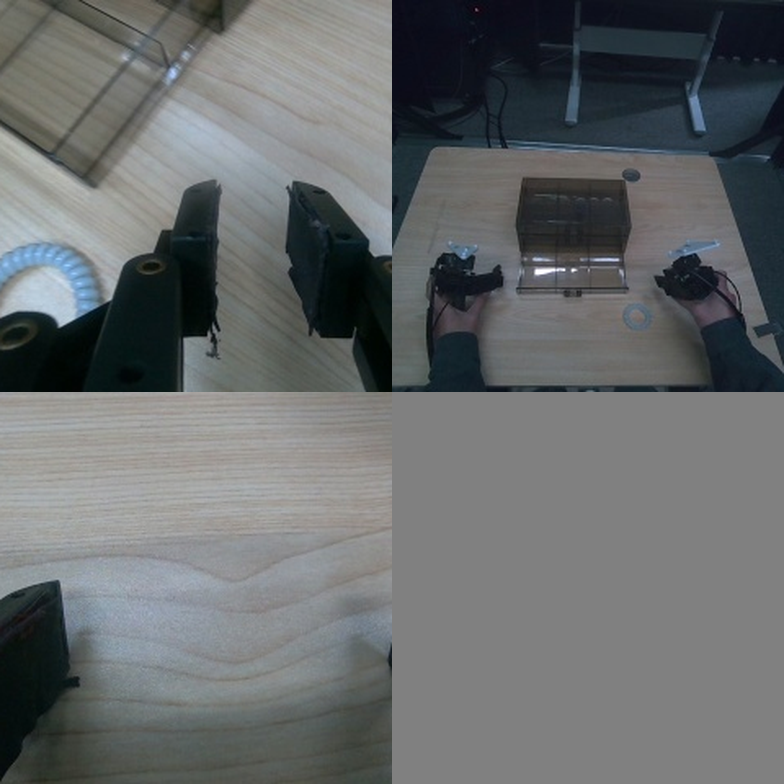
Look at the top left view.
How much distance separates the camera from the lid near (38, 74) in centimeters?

about 17.6 cm

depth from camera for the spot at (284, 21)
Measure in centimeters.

about 17.5 cm

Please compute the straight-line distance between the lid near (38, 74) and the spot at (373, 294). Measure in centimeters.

about 17.4 cm

